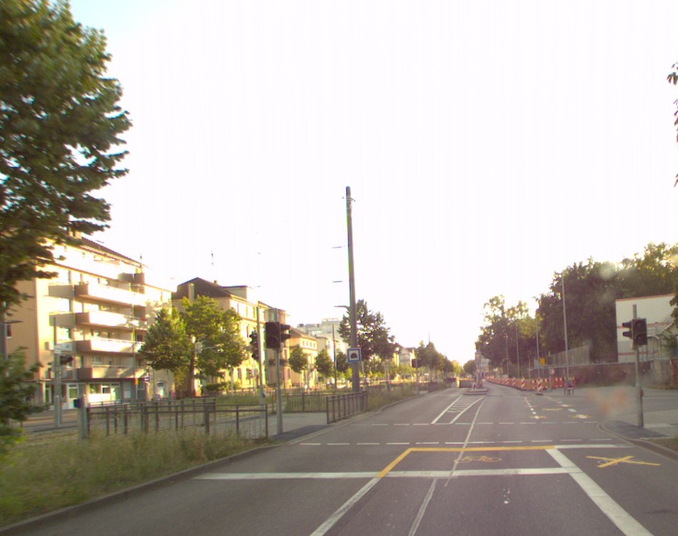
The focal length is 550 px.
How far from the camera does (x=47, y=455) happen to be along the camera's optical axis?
9988 mm

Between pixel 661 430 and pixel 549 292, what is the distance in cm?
6498

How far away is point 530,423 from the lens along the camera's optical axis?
16063 mm

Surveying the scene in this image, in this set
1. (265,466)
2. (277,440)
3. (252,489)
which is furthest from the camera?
(277,440)

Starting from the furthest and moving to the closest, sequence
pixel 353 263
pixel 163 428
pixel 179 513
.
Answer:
pixel 353 263
pixel 163 428
pixel 179 513

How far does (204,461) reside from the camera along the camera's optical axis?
33.6 feet

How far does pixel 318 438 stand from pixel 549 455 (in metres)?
6.45

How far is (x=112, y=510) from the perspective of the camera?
6990 millimetres

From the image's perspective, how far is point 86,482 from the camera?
8058 millimetres

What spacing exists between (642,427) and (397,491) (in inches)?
371

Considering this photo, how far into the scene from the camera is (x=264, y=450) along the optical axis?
39.3 feet

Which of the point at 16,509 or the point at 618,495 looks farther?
the point at 16,509

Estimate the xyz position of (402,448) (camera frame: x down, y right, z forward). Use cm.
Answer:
(380, 133, 1147)

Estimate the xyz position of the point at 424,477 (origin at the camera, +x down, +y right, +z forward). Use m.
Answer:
(3.13, 1.27, 7.96)

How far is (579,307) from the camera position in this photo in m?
65.1

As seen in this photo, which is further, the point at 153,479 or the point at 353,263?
the point at 353,263

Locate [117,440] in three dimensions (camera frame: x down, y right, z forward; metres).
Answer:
(3.30, -4.04, 11.38)

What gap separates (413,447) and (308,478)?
12.2 ft

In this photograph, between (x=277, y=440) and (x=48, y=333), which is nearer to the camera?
(x=277, y=440)

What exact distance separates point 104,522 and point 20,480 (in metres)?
2.03

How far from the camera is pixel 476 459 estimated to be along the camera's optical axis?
9305mm

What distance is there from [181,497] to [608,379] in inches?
1796

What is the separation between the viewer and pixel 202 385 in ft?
282
